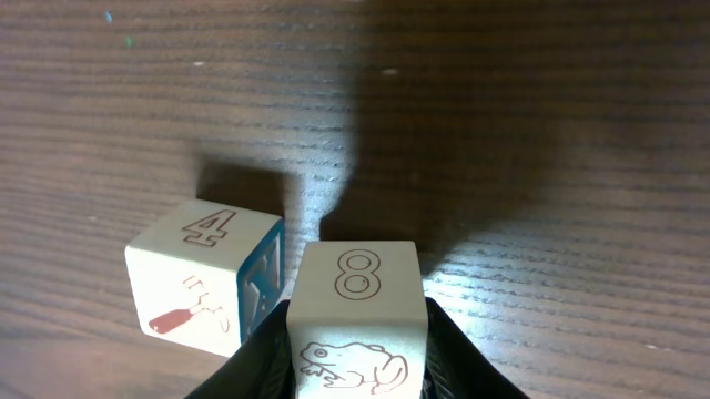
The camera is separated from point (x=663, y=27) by 6.9 centimetres.
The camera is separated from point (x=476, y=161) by 8.8 centimetres.
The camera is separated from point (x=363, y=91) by 8.6 centimetres.
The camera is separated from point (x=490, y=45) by 7.7 centimetres.
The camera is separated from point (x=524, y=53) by 7.6 centimetres.
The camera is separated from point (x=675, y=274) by 8.8 centimetres.
